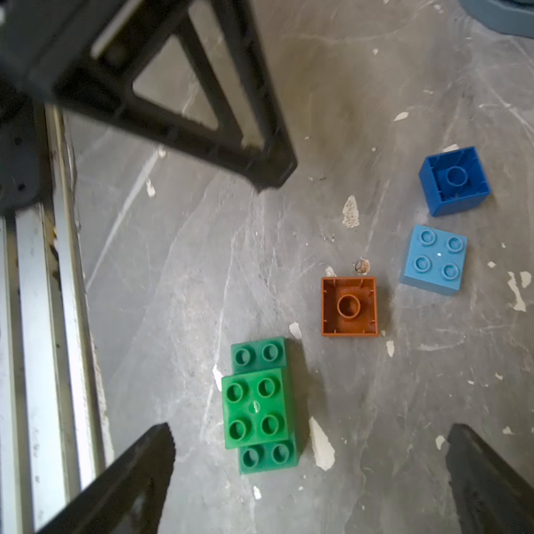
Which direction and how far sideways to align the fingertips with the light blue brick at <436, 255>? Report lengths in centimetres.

About 7.8 centimetres right.

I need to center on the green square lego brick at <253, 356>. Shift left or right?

Easy: left.

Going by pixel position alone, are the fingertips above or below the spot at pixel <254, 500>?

In the image, the fingertips are above the spot at pixel <254, 500>.

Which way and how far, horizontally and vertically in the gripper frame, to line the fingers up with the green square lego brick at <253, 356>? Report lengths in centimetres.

Move 2.9 centimetres left and 4.0 centimetres down.

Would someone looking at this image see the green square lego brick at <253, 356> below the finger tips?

No.

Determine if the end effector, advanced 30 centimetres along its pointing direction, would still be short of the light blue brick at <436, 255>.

No.

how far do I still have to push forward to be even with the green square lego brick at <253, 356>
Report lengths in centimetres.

7.8 centimetres ahead.

